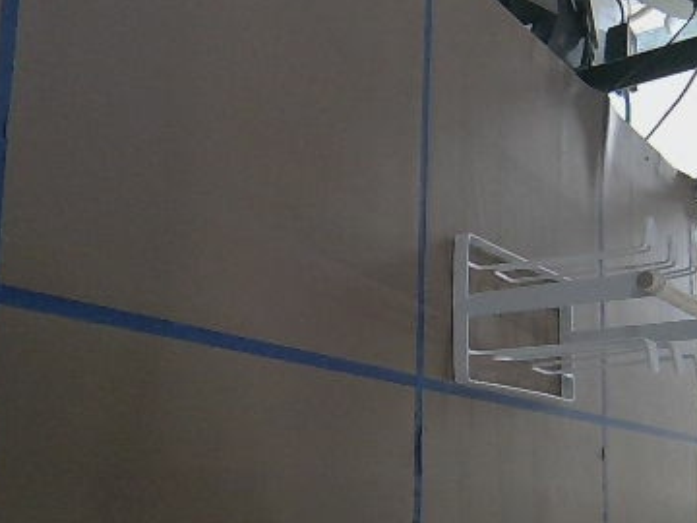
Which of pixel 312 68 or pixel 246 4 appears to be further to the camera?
pixel 312 68

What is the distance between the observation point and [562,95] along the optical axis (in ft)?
3.437

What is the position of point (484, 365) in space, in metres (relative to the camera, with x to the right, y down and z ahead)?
(0.125, 0.095, 0.823)

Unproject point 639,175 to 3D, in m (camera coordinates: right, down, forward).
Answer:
(0.393, -0.115, 1.243)

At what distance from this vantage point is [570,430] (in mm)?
966

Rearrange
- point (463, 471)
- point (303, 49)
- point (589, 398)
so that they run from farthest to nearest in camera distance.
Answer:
point (589, 398) > point (463, 471) > point (303, 49)

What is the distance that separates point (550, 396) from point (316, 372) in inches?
15.01

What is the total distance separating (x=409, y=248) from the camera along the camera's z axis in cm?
74.4

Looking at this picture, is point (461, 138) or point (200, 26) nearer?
point (200, 26)

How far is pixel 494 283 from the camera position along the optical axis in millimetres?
857

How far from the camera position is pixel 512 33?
0.952 m

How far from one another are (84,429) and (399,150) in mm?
384

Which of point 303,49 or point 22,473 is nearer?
point 22,473

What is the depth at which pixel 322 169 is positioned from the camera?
66.0 centimetres

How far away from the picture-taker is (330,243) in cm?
65.8

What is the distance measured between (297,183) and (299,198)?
0.43 inches

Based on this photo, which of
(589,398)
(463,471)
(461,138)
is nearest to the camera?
(463,471)

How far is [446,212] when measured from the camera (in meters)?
0.802

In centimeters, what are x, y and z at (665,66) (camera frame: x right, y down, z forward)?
(42.4, -26.0, 124.6)

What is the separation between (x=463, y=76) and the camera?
2.815 feet

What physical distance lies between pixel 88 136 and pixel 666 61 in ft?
3.153

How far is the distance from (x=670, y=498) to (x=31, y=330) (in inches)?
39.56

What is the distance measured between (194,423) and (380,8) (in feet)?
1.290
